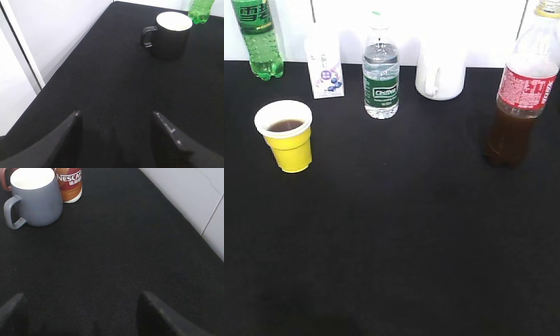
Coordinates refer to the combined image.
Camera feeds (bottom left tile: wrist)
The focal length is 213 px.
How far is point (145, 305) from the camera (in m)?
0.105
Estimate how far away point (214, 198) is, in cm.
32.3
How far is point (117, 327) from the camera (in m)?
0.261
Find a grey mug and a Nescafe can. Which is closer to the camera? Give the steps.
Grey mug: pixel (33, 198), depth ≈ 32.7 cm
Nescafe can: pixel (69, 182), depth ≈ 37.0 cm
Compare the depths: 32.7 < 37.0
Answer: grey mug
